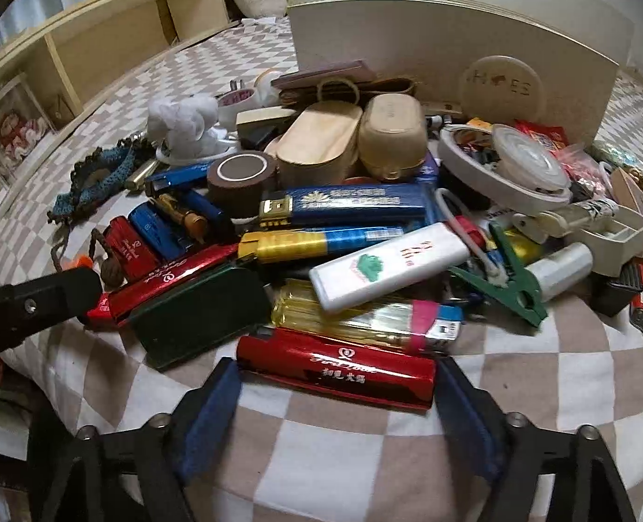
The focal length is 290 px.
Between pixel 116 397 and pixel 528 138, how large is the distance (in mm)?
282

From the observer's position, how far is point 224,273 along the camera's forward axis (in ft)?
0.38

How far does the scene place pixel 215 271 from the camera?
0.12 metres

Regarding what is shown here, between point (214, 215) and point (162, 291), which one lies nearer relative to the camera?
point (162, 291)

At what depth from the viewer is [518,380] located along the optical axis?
9.1cm

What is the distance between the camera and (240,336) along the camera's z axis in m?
0.12

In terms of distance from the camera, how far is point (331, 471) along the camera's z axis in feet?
0.27

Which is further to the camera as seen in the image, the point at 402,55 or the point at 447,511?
the point at 402,55

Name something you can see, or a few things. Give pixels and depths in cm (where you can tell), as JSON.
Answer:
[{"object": "red lighter", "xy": [336, 367], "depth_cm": 10.1}, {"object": "cream box", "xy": [452, 44]}]

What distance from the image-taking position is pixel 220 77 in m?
0.40

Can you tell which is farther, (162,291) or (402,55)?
(402,55)

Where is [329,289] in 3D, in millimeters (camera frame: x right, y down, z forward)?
(3, 11, 113)

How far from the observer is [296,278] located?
0.435ft

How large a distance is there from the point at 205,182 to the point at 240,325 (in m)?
0.10

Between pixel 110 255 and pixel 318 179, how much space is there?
0.14 m

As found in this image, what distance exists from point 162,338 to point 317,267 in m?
0.08

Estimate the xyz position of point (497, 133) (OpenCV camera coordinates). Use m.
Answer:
(0.098, -0.075, 0.130)

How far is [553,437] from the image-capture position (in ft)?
0.17
